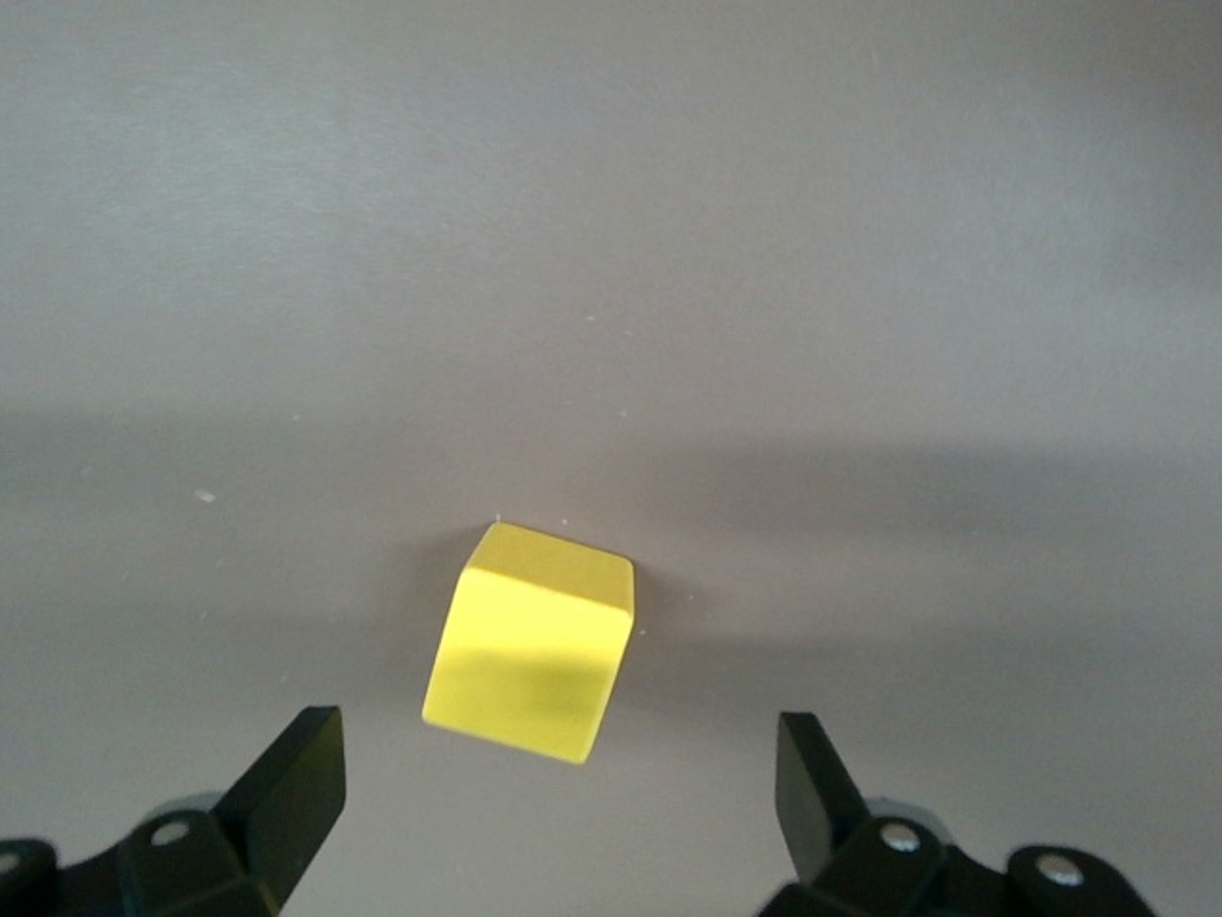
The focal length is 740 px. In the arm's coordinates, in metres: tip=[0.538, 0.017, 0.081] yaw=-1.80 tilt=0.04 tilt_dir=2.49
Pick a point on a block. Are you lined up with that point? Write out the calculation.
Block: at (537, 631)
Spot straight below the gripper: (578, 652)
Error right in the image: about -0.012 m
Error up in the image: about 0.006 m
Image right, in the arm's axes = (cos(yaw), sin(yaw)) = (cos(-1.80), sin(-1.80)) = (-0.227, -0.974)
Image up, in the arm's axes = (-sin(yaw), cos(yaw)) = (0.974, -0.227)
Move = error right * image right + error up * image up = -0.012 * (-0.227, -0.974) + 0.006 * (0.974, -0.227) = (0.009, 0.010) m
Target = tip + move = (0.538, 0.017) + (0.009, 0.010) = (0.547, 0.027) m
Distance to move = sqrt(0.009^2 + 0.010^2) = 0.013 m
Lined up (within 0.02 m)? 0.013 < 0.02, so yes
